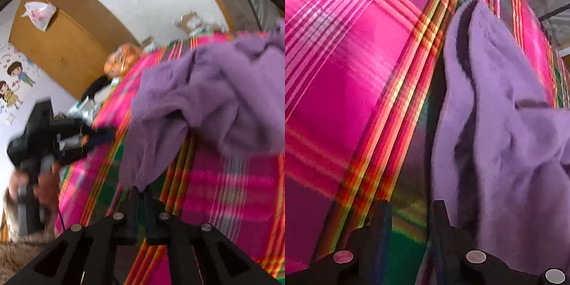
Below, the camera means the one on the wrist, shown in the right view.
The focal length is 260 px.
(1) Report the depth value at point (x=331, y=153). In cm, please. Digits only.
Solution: 12.0
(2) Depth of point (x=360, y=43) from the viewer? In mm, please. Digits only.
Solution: 144
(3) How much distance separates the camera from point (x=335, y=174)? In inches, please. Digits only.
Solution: 4.7
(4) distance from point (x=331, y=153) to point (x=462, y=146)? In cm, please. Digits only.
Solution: 8.6
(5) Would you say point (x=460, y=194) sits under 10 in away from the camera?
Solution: Yes
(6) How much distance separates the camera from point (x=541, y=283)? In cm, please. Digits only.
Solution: 6.5
